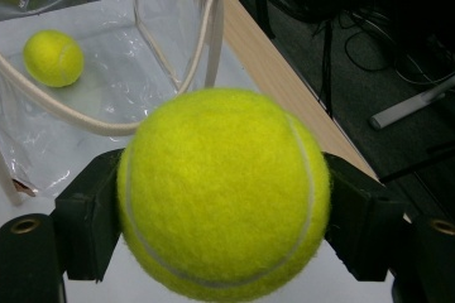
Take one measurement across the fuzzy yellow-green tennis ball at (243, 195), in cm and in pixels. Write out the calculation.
True span: about 6.1 cm
Opposite edges: (119, 195), (329, 195)
Span in the image = 329 - 119 = 210 px
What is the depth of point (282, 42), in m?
1.408
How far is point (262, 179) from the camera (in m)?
0.070
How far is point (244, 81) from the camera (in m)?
0.419
